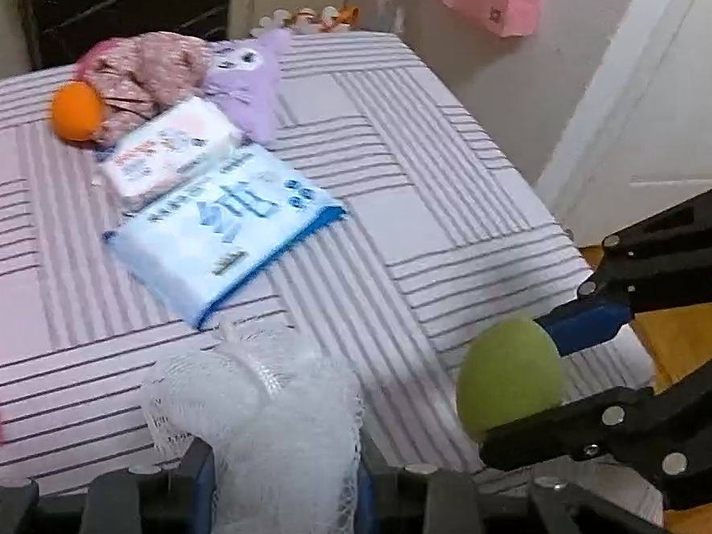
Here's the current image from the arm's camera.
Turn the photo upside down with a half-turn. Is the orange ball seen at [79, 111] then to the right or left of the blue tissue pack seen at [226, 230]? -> Right
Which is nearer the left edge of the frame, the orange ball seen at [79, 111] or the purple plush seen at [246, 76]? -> The orange ball
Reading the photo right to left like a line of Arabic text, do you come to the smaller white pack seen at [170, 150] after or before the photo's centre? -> After
